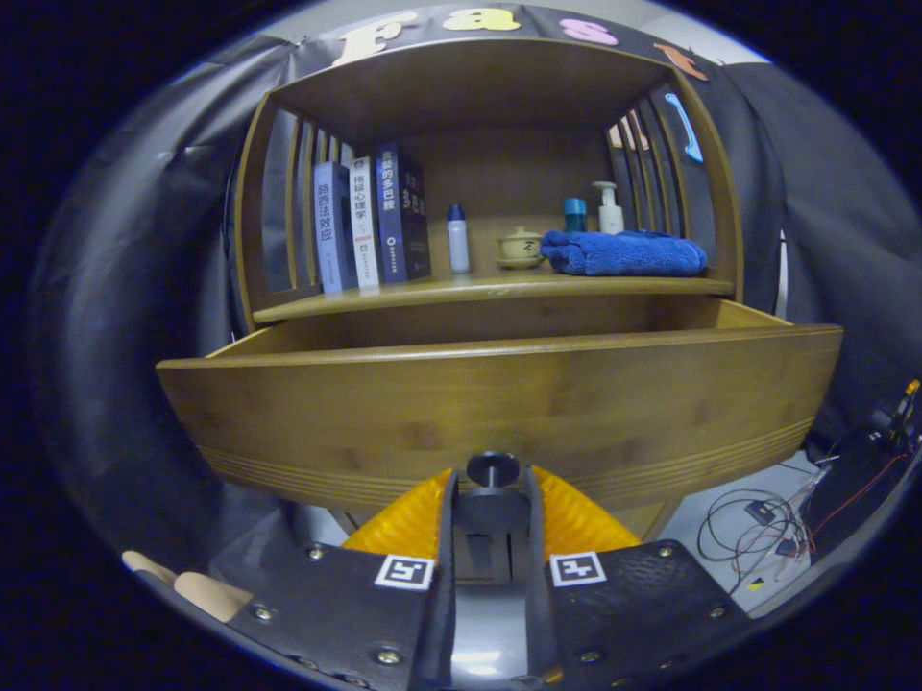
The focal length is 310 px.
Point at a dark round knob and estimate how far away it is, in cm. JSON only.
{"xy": [494, 467], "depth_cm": 15.2}
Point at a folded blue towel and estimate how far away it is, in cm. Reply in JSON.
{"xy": [624, 255], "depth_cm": 31.3}
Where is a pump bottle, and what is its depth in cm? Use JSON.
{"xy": [609, 210], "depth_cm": 50.2}
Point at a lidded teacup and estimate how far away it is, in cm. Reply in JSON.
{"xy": [521, 247], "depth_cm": 50.2}
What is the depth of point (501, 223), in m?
0.596
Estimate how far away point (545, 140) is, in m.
0.517
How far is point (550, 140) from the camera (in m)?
0.517
